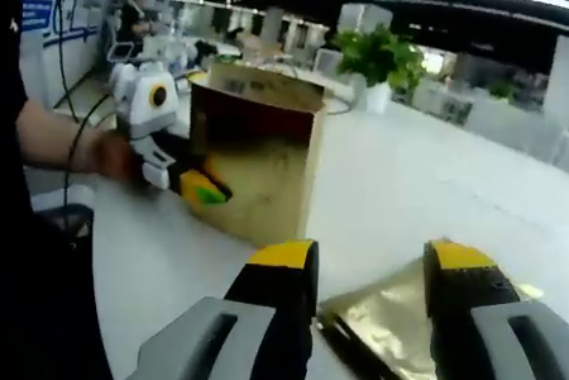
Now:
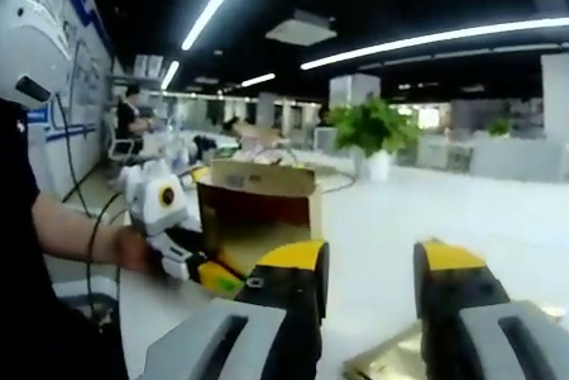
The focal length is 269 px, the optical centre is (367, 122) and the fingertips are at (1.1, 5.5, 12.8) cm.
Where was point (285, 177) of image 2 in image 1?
[288, 90]
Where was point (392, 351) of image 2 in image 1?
[373, 298]
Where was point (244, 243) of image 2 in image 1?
[234, 154]
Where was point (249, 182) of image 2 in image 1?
[250, 89]
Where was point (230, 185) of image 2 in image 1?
[228, 90]
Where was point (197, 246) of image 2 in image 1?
[182, 152]
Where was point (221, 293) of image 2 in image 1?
[200, 206]
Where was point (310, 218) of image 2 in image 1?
[311, 137]
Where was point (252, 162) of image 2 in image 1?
[255, 69]
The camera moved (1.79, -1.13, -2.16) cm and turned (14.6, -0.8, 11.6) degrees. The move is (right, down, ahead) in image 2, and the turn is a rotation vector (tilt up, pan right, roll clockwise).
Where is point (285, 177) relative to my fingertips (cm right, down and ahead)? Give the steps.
Match in image 1: (288, 90)
Lens distortion: too large to triangulate
Depth ~ 24.7 cm
Right of the camera ~ -7.9 cm
Down from the camera ~ 5.4 cm
From the fingertips = (right, down, depth) - fingertips = (-7.9, 5.4, 24.7) - (1.1, 5.5, 12.8) = (-9.0, -0.1, 11.9) cm
Between the fingers? no
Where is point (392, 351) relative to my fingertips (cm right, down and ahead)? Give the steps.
Match in image 1: (373, 298)
Lens distortion: too large to triangulate
Depth ~ 17.0 cm
Right of the camera ~ 2.2 cm
Down from the camera ~ 20.0 cm
From the fingertips = (right, down, depth) - fingertips = (2.2, 20.0, 17.0) - (1.1, 5.5, 12.8) = (1.1, 14.5, 4.2) cm
Between the fingers? no
